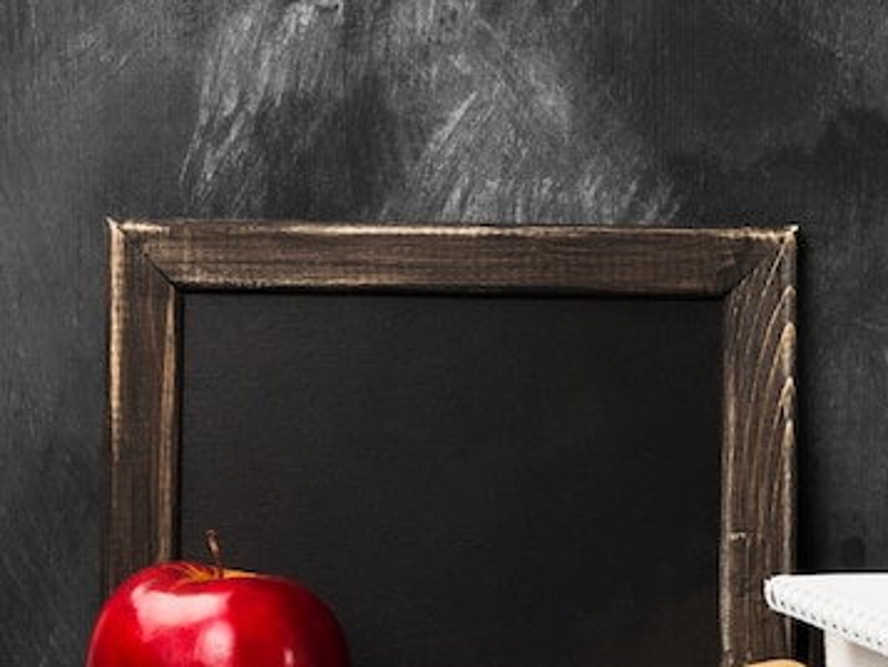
**Estimate the distance from the camera to the weathered wood frame near column 466, row 272. [centimetres] Reply in plain English.**
The weathered wood frame near column 466, row 272 is at a depth of 112.0 cm.

